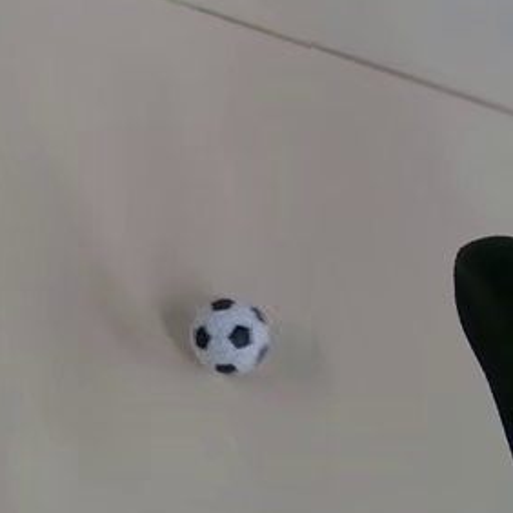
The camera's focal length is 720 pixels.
- object width the soccer ball: 2.2 centimetres
